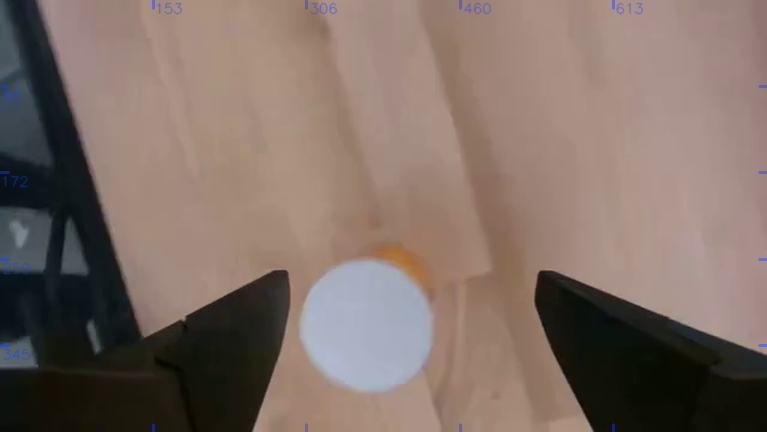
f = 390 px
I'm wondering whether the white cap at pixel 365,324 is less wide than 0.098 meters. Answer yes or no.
Yes.

